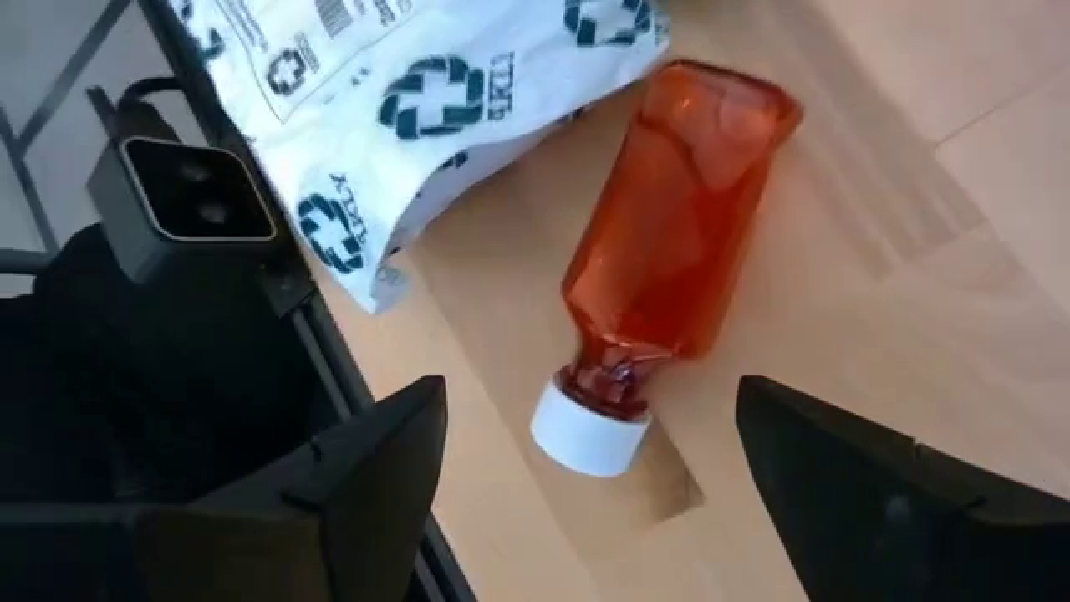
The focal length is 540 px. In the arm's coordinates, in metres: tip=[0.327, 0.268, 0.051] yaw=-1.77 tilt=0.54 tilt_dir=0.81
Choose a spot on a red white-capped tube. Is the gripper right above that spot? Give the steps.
Red white-capped tube: at (671, 251)
Going straight down, the gripper lands at: (629, 370)
Offset right in the picture ~ 0.010 m
Offset up in the picture ~ 0.030 m
Picture right, in the arm's axes = (cos(yaw), sin(yaw)) = (cos(-1.77), sin(-1.77)) = (-0.198, -0.980)
Picture up, in the arm's axes = (-sin(yaw), cos(yaw)) = (0.980, -0.198)
Move = offset right * picture right + offset up * picture up = 0.010 * (-0.198, -0.980) + 0.030 * (0.980, -0.198) = (0.027, -0.016) m
Goal = tip + move = (0.327, 0.268) + (0.027, -0.016) = (0.354, 0.252) m
Distance to move = sqrt(0.027**2 + (-0.016)**2) = 0.031 m
Lined up (within 0.02 m)? 0.031 >= 0.02, so no
